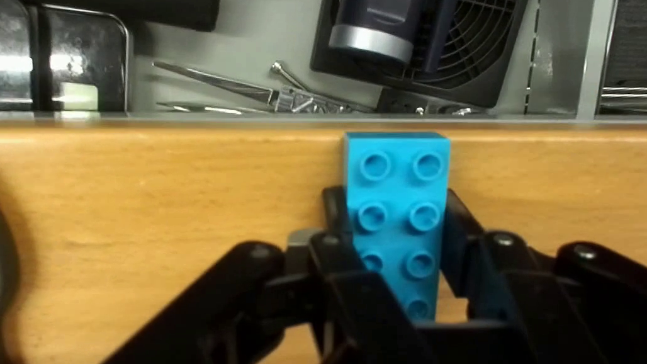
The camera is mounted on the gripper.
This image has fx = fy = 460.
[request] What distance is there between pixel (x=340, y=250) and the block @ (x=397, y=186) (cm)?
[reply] 3.8 cm
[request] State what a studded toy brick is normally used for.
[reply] It is normally snapped together with other bricks to build toy structures.
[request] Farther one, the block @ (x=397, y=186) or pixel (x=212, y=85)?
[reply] pixel (x=212, y=85)
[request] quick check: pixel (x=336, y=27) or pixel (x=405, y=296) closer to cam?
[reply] pixel (x=405, y=296)
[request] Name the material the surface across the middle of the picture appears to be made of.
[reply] Light brown wood
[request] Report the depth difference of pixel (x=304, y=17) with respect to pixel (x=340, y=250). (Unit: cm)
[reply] 19.1 cm
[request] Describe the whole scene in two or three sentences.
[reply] A black gripper holds a bright blue studded toy brick over a light wooden surface. Behind the wood is a grey area holding assorted items, including metal tools and a black fan-like grille with a dark cylindrical object on it.
